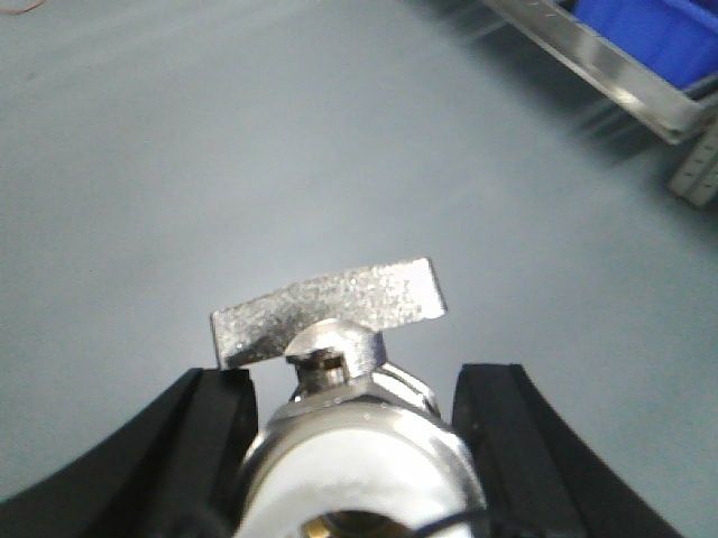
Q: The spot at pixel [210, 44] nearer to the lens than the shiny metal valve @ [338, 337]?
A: No
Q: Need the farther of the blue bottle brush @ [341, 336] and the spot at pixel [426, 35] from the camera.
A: No blue bottle brush in view
